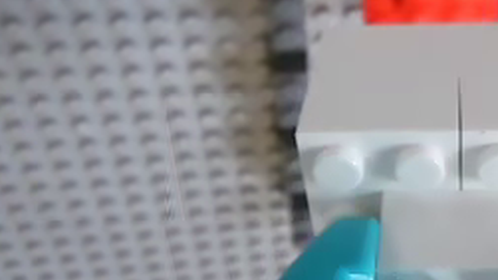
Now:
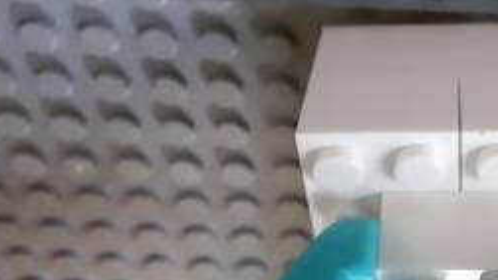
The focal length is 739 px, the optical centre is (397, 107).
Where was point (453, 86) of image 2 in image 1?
moved
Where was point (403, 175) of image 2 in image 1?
moved
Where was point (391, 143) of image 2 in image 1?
moved
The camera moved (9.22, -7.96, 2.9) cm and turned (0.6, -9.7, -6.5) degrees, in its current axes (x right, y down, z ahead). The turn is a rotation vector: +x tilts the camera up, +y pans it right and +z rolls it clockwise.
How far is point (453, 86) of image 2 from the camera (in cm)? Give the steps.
Match in image 1: it moved, so can't triangulate
Estimated depth ≈ 7.9 cm
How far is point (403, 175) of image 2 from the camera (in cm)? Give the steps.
Match in image 1: it moved, so can't triangulate
Estimated depth ≈ 7.5 cm
